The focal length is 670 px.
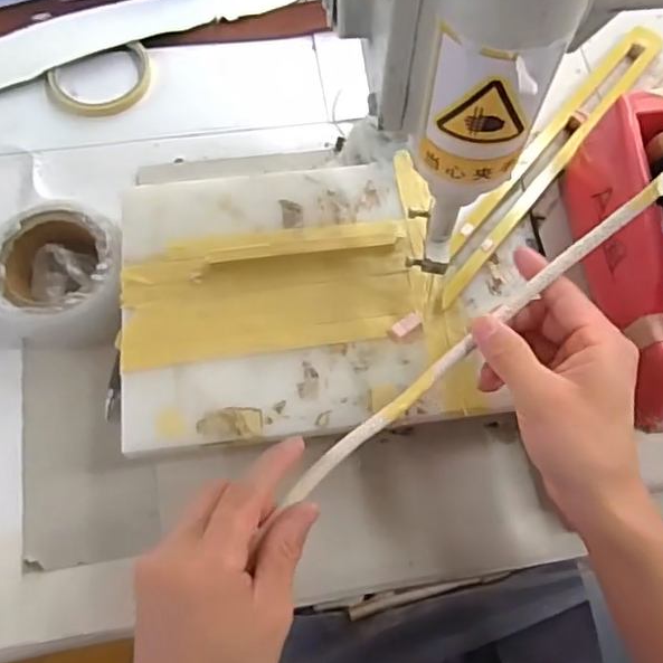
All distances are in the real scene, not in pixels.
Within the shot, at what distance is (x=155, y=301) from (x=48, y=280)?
11.2 centimetres

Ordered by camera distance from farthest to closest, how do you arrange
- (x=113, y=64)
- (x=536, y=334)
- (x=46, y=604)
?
(x=113, y=64)
(x=46, y=604)
(x=536, y=334)

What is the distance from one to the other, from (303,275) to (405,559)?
207mm

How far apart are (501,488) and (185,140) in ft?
1.28

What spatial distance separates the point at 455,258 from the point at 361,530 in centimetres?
20.0

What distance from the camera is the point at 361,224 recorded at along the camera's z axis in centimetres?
48.5

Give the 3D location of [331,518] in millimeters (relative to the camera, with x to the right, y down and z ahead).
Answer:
(1, 127, 458)

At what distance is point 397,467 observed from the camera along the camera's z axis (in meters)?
0.48

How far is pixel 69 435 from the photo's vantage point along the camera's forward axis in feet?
1.59

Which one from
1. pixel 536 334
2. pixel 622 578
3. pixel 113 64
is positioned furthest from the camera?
pixel 113 64

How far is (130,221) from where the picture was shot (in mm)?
487

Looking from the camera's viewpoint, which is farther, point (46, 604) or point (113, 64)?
point (113, 64)

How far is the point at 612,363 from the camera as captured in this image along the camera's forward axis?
0.34 m

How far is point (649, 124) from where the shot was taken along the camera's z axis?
15.85 inches

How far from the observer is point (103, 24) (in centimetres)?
60.2

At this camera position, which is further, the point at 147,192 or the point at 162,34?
the point at 162,34

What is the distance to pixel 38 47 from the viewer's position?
23.45 inches

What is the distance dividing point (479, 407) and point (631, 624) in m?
0.15

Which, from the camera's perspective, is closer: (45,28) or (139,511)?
(139,511)

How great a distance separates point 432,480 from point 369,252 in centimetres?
17.2

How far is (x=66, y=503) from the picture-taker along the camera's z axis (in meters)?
0.46

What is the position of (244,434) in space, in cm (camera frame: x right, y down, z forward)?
(-5.5, 6.5, 43.0)

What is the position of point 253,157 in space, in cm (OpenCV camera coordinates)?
(-6.7, -15.3, 58.3)
